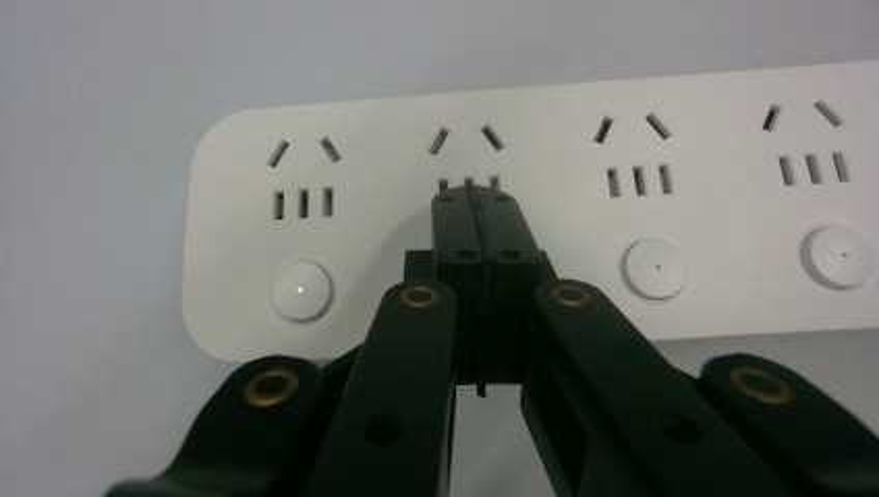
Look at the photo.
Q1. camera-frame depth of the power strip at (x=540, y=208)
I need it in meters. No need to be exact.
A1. 0.11 meters from the camera.

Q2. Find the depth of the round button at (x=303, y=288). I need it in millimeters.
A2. Depth: 108 millimeters.

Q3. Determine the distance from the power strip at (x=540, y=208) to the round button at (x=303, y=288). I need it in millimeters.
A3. Around 61 millimeters.

